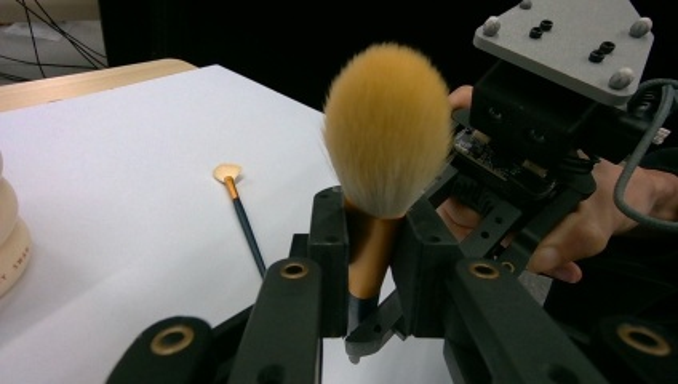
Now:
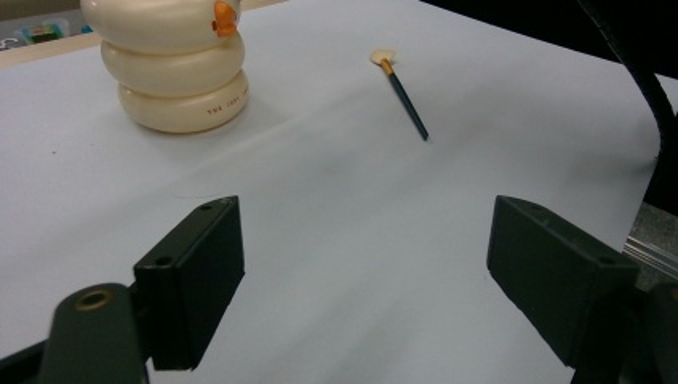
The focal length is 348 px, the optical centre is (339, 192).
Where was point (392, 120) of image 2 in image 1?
[232, 267]
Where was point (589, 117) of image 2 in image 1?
hidden
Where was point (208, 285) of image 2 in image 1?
on the gripper
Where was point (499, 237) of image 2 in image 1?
on the gripper
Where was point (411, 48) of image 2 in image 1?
[261, 157]
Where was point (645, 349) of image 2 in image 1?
on the gripper
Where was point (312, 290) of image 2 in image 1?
out of view
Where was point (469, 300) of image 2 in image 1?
out of view
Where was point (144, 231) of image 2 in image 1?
out of view
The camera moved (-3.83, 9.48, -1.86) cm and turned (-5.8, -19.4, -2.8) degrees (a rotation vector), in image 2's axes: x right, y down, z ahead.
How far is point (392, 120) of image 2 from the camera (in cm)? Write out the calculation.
In image 1: (232, 267)
Lens distortion: small
With the camera's turn undone = (232, 267) rotated by (5.8, 19.4, 2.8) degrees = (351, 226)
Shift in y = 226 - 120 = 106 px
Pixels from centre = 226 - 192 = 34 px
Depth = (focal length * move down - pixels from centre * move ahead) / shift = (348 * 9.48 - 34 * (-1.86)) / 106 = (3299.04 - (-63.24)) / 106 = 3362.28 / 106 = 31.7 cm
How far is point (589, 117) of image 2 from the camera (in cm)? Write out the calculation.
In image 1: hidden, so can't triangulate
Estimated depth ~ 35.7 cm
